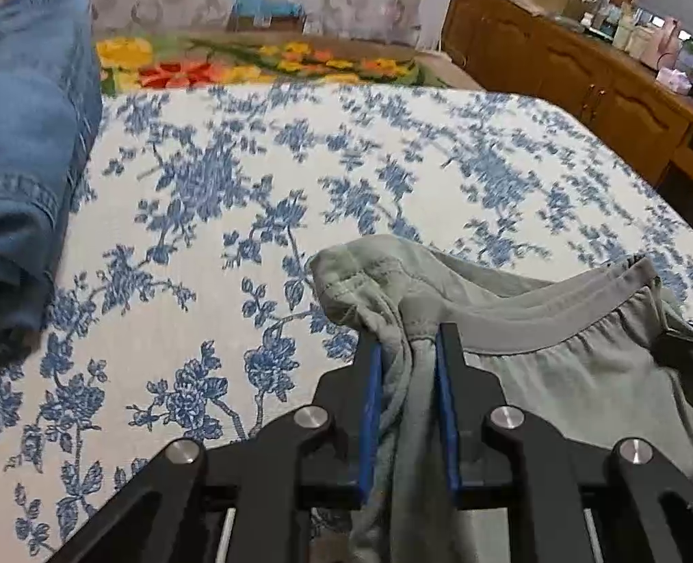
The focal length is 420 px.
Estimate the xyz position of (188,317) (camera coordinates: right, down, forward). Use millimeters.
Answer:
(-77, 19, 194)

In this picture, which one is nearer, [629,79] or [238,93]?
[238,93]

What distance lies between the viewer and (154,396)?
165 millimetres

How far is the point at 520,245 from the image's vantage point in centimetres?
26.7

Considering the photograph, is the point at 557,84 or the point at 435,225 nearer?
the point at 435,225

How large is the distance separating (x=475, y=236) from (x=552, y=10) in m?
1.715

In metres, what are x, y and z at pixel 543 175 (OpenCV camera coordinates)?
(0.175, -0.093, 0.337)

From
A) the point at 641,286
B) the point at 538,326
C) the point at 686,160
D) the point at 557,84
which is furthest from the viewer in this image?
the point at 557,84

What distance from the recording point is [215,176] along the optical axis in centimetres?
26.4

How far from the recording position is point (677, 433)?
0.157 metres

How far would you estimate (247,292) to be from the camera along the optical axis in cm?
21.0

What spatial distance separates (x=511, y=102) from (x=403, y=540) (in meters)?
0.479

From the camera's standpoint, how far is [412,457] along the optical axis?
0.350ft

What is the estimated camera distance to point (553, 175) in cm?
34.1

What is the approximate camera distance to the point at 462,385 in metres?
0.093

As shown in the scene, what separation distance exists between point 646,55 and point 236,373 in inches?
70.33

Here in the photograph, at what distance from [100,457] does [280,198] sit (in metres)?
0.185

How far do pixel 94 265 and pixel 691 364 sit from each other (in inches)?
12.76

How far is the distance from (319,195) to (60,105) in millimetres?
173

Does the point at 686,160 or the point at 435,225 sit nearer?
the point at 435,225

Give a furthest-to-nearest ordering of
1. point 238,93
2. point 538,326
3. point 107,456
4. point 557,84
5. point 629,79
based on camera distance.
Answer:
point 557,84 → point 629,79 → point 238,93 → point 538,326 → point 107,456

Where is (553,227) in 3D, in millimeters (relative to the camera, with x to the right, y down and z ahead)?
(156, -39, 288)

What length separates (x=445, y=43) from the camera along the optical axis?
2.028 m
